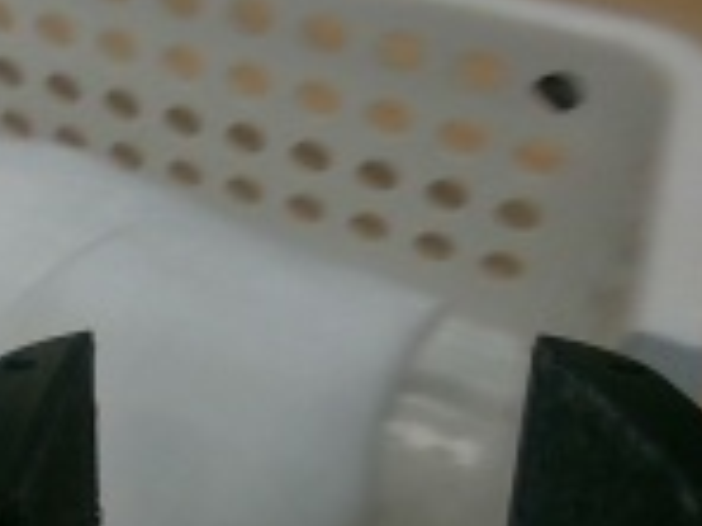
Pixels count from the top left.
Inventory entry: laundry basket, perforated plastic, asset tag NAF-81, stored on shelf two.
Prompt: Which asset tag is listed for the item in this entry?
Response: NAF-81

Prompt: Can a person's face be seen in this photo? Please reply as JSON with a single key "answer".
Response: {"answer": "no"}

Prompt: Which is the closer of the two, the spot at (675, 490) or the spot at (675, 2)?
Response: The closer one is the spot at (675, 490).

Prompt: Tell me the distance from the viewpoint to the spot at (680, 139). Answer in centimetres.
Response: Around 17.1 centimetres.

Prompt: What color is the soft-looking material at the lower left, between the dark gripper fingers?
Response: It is white, with a slightly bluish tint.

Prompt: Give me the depth of the spot at (21, 215). Answer in centimetres.
Response: 16.9 centimetres.

Prompt: Is it the case that the spot at (538, 471) is closer to the camera than the spot at (7, 210)? (Y/N)
Response: Y.

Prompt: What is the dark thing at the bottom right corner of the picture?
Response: It looks like one of the gripper's fingers.

